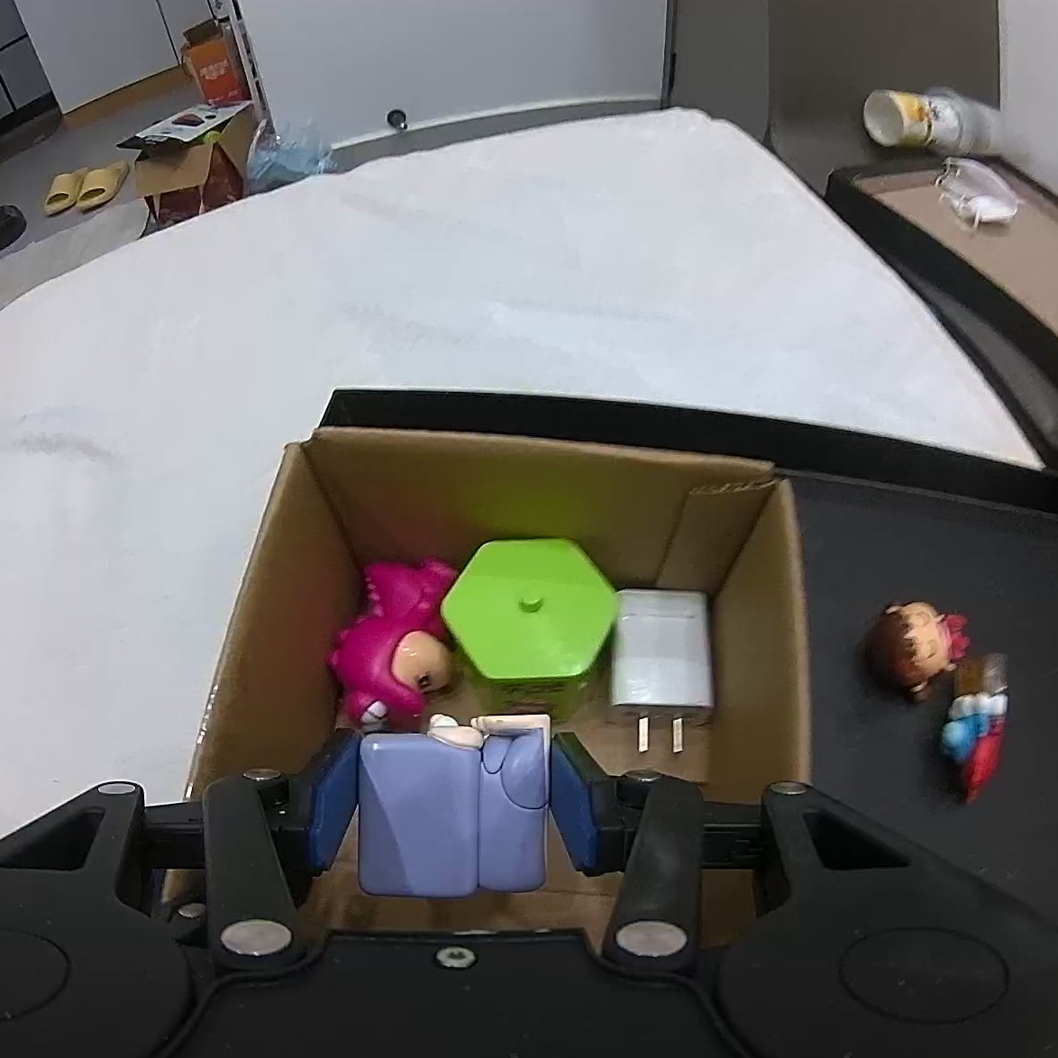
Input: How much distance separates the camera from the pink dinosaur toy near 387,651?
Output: 22.6 centimeters
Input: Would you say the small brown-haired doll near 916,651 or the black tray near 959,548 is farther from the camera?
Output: the black tray
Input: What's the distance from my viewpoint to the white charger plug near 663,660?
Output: 23.0 centimeters
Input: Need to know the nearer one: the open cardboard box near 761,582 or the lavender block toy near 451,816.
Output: the lavender block toy
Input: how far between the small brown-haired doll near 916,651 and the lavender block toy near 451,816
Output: 20.4 centimeters
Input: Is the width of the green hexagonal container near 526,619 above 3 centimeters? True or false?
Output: true
